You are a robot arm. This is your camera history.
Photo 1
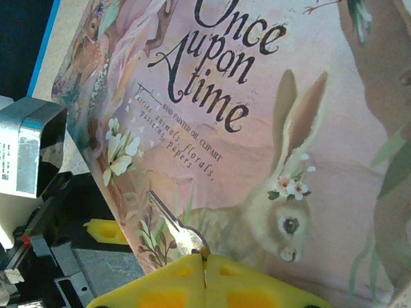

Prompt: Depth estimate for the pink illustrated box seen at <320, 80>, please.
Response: About 91 mm

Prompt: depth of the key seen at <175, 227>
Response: About 118 mm

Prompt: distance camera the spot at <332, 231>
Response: About 80 mm

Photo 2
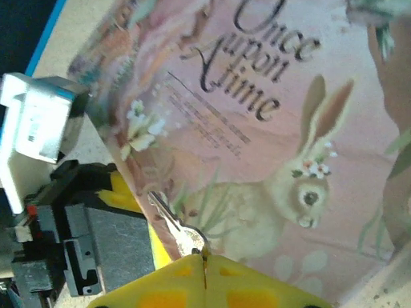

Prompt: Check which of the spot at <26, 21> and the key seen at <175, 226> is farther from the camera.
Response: The spot at <26, 21>

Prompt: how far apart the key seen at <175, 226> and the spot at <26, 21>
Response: About 667 mm

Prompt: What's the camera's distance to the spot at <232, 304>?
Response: About 71 mm

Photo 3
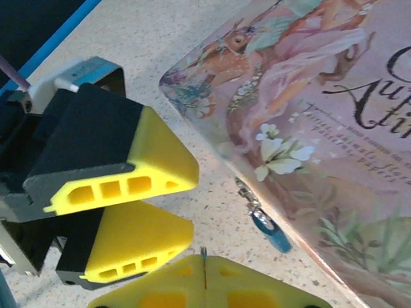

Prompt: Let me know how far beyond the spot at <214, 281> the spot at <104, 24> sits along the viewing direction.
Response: About 452 mm

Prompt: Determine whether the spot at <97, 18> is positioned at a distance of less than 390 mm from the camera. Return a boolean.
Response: False

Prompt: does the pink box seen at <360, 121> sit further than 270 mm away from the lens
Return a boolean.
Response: False

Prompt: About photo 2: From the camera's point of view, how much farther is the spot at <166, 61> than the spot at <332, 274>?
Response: About 64 mm

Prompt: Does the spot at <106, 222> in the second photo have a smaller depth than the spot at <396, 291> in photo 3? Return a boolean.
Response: False

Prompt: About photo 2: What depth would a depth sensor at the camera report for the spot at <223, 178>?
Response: About 123 mm

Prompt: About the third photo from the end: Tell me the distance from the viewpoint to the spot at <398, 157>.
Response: About 74 mm

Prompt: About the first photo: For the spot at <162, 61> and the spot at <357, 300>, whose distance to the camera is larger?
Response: The spot at <162, 61>

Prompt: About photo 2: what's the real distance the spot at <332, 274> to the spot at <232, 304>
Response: About 42 mm

